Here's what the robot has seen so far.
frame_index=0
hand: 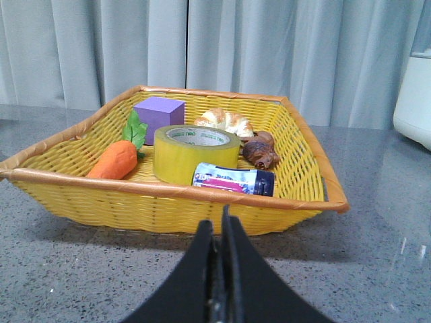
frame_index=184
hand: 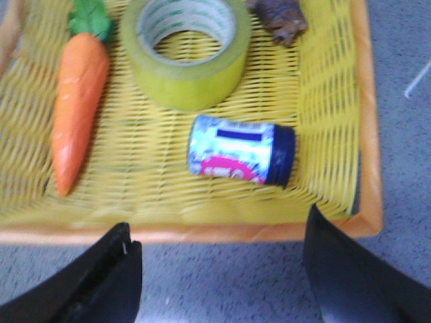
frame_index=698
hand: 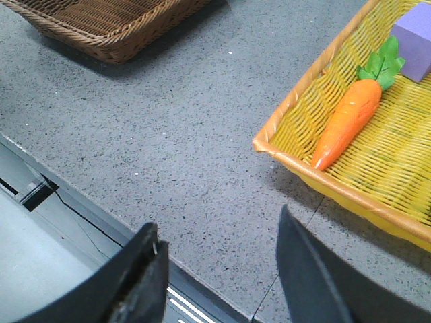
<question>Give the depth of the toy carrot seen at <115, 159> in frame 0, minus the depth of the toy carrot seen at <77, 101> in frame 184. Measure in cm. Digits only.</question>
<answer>10.4</answer>
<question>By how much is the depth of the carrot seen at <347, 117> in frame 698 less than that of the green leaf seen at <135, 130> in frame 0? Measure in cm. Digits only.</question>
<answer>11.0</answer>
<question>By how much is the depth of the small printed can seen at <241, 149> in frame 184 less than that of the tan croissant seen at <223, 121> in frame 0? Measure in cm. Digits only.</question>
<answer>27.1</answer>
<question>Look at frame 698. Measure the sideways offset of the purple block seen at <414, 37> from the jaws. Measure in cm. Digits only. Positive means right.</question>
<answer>22.8</answer>
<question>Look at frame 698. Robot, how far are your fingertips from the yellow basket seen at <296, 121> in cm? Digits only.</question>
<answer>24.5</answer>
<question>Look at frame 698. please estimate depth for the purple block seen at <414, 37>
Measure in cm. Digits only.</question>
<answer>38.7</answer>
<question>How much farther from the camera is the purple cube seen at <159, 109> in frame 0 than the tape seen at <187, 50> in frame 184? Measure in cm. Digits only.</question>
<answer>15.0</answer>
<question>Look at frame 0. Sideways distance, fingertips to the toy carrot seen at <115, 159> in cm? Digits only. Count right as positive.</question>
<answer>-11.9</answer>
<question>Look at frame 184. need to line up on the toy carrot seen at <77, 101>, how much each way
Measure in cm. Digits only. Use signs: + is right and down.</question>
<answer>-12.0, -1.3</answer>
